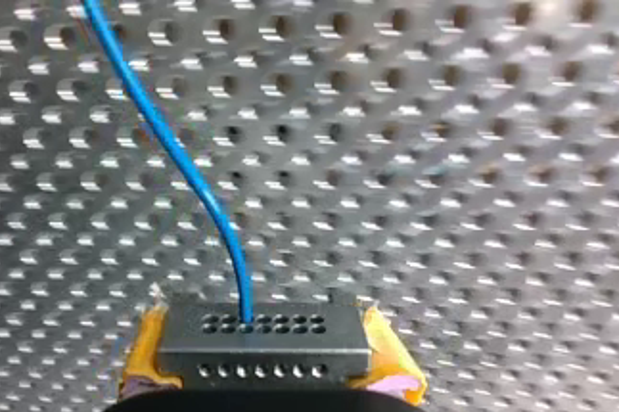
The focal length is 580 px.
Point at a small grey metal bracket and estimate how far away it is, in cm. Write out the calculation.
Location: (299, 349)
Endpoints: (161, 342), (366, 342)
Size in the image = 366 − 161 = 205 px
True size ≈ 4.3 cm
Distance = focal length × true size ÷ size in the image = 580 × 4.3 ÷ 205 = 12.2 cm
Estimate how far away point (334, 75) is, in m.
0.210
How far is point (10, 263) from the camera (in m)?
0.279
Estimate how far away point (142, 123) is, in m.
0.230
